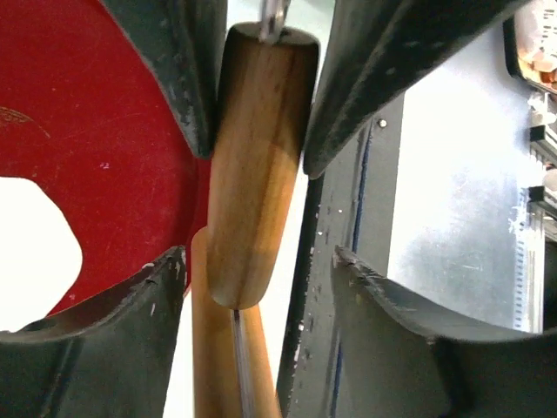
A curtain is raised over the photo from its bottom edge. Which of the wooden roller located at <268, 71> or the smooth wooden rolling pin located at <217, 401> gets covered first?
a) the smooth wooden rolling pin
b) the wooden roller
a
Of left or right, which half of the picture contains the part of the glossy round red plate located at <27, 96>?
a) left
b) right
a
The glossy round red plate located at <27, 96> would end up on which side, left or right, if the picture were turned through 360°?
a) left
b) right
a
